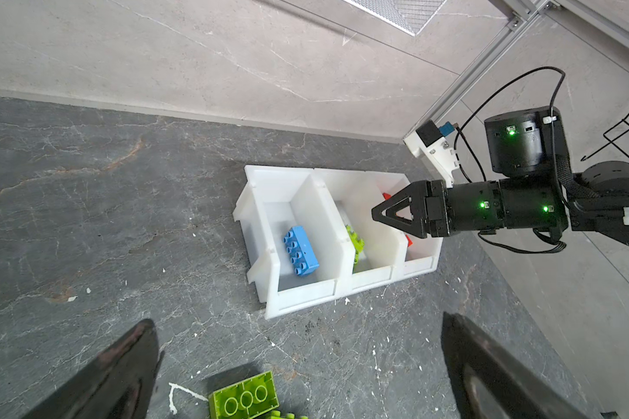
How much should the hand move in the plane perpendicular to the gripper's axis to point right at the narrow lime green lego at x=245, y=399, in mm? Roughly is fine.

Shift it 59 mm left and 241 mm down.

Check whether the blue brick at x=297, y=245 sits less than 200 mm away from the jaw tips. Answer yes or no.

No.

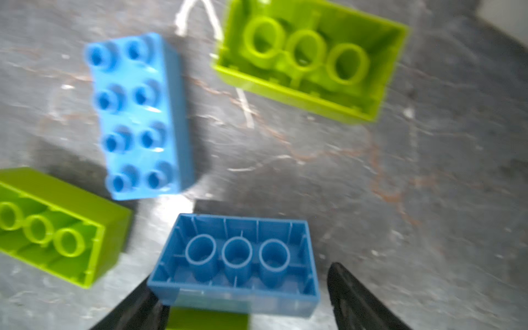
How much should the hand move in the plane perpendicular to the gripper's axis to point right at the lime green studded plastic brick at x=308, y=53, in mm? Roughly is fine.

Shift it 23 mm right and 92 mm up.

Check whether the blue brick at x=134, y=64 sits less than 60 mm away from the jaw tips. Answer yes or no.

No.

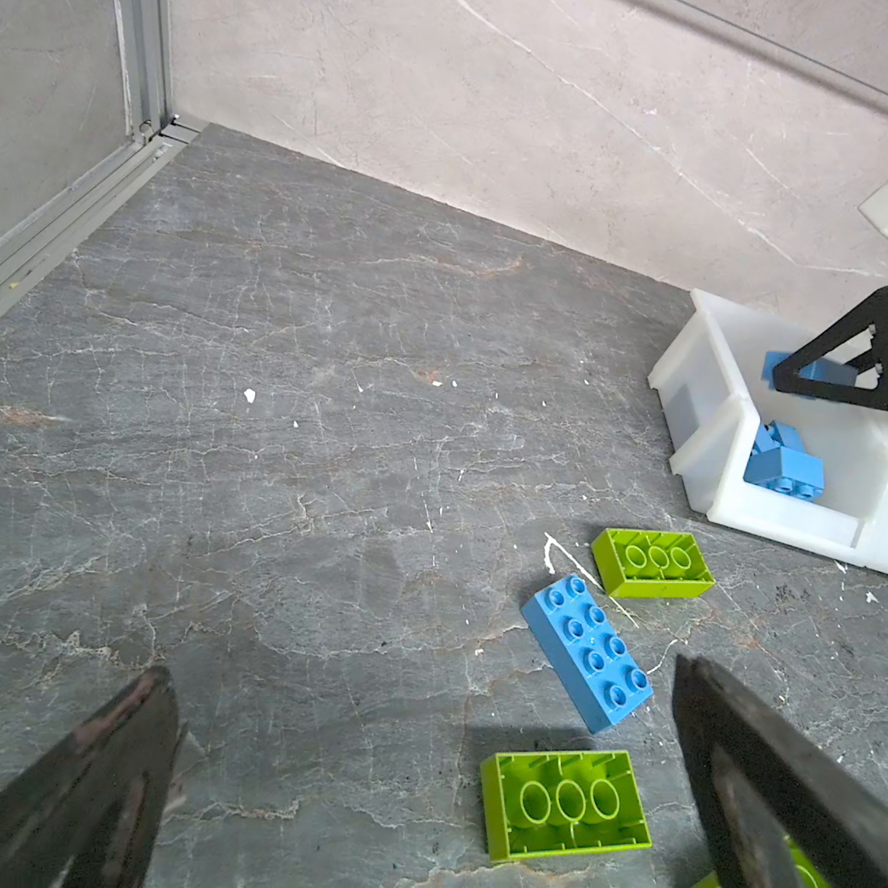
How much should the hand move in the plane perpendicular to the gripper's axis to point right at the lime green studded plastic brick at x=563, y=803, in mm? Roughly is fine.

Shift it 55 mm right and 142 mm down.

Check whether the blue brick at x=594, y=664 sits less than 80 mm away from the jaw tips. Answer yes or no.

No.

